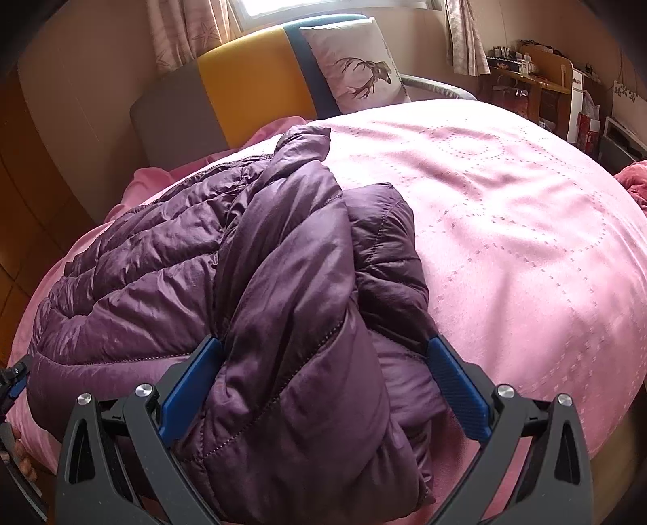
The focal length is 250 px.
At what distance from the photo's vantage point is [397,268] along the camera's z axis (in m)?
0.119

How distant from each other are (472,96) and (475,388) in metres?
0.896

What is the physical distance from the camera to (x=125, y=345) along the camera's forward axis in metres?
0.106

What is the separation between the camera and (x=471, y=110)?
13.89 inches

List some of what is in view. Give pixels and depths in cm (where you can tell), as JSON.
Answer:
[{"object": "jacket", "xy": [283, 259], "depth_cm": 10.5}, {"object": "pink bedspread", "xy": [506, 226], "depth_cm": 17.6}, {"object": "deer-print pillow", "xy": [356, 69], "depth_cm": 70.0}, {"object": "cluttered wooden desk", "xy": [538, 81]}]

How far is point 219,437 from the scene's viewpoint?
80 mm

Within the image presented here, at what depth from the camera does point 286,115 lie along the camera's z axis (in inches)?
34.47

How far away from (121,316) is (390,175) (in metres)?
0.288

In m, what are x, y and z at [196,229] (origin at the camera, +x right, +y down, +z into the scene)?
(-0.083, -0.027, 0.146)

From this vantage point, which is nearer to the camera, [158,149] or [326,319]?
[326,319]

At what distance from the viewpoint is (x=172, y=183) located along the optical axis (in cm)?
86.6

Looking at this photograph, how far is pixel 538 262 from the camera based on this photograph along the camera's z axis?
0.471 ft

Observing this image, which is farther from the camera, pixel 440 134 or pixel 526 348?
pixel 440 134

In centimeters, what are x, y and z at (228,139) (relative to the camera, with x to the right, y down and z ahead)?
(-40.1, -55.5, 88.8)

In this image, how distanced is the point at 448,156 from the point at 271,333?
304 mm

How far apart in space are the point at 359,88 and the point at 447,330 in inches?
37.38

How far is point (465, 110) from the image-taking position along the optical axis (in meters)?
0.358

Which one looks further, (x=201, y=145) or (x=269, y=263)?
(x=201, y=145)
